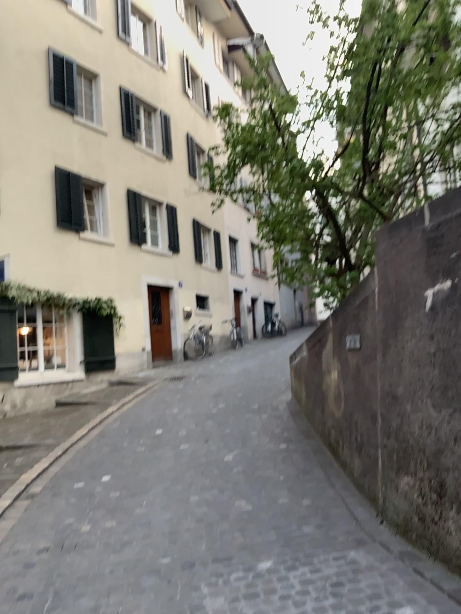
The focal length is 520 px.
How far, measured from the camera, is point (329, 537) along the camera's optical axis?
11.5 ft

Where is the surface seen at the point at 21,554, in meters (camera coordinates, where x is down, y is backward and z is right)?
(1.79, -3.71, -1.51)

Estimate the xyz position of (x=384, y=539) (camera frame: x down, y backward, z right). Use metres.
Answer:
(1.54, -3.38, 1.00)

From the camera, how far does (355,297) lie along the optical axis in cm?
451

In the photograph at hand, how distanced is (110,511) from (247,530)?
1.31 meters

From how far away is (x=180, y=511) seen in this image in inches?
166

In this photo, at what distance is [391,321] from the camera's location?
363 cm

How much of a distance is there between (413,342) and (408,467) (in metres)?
0.80

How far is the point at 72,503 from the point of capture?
4.65m

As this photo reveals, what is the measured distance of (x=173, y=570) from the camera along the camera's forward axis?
322cm

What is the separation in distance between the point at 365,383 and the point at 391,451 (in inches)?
25.8

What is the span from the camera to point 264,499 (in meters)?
4.30

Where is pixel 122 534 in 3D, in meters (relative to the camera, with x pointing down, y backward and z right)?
(1.72, -3.86, -0.81)

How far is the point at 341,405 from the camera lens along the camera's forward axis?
4.78 metres

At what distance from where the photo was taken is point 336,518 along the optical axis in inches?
149
